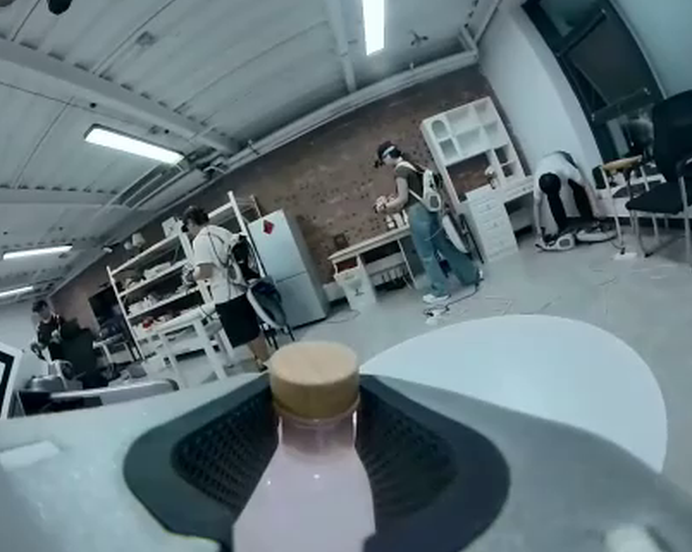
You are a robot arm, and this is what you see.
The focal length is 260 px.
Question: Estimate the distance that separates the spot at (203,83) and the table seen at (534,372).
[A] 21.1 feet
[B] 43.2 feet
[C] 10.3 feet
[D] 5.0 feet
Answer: C

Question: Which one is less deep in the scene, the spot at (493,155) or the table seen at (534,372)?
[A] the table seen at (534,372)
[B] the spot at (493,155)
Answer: A

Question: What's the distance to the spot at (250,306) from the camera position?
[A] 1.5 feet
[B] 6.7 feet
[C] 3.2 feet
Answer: B

